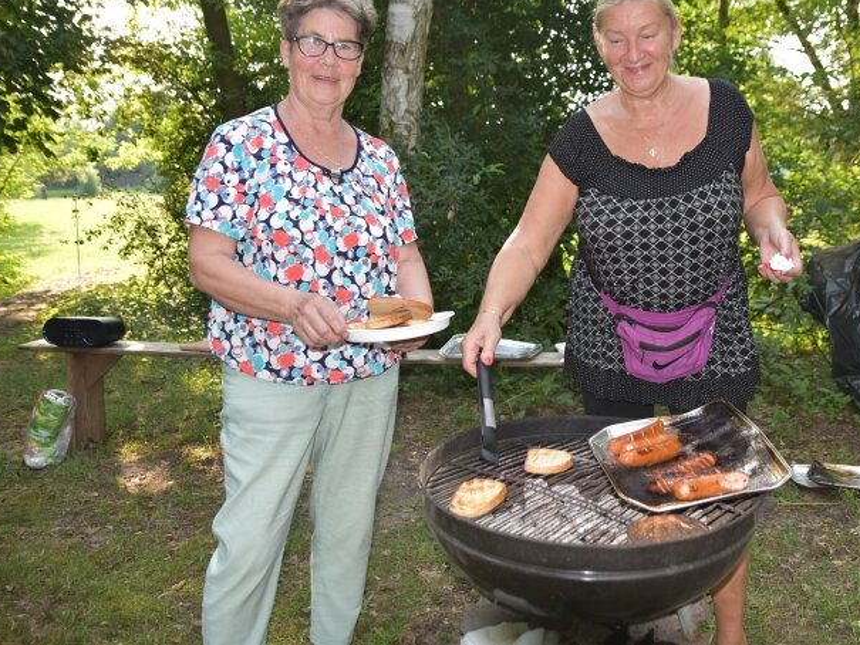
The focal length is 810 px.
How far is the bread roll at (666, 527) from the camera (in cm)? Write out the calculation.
Endpoints: (627, 536), (706, 528)
Actual size ≈ 18.8 cm
Size in pixels = sqrt((706 - 627)^2 + (536 - 528)^2) = 79 px
Distance = focal length * actual size / size in pixels = 810 * 18.8 / 79 = 192.8 cm
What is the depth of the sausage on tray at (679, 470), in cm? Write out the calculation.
Endpoints: (650, 489), (714, 455)
Actual size ≈ 19.5 cm
Size in pixels = sqrt((714 - 650)^2 + (489 - 455)^2) = 72 px
Distance = focal length * actual size / size in pixels = 810 * 19.5 / 72 = 219.4 cm
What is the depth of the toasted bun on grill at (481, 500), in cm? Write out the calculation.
Endpoints: (448, 507), (507, 489)
Actual size ≈ 15.8 cm
Size in pixels = sqrt((507 - 448)^2 + (507 - 489)^2) = 62 px
Distance = focal length * actual size / size in pixels = 810 * 15.8 / 62 = 206.4 cm
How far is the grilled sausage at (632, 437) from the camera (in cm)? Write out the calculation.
Endpoints: (609, 449), (663, 424)
Actual size ≈ 17.2 cm
Size in pixels = sqrt((663 - 609)^2 + (449 - 424)^2) = 60 px
Distance = focal length * actual size / size in pixels = 810 * 17.2 / 60 = 232.2 cm
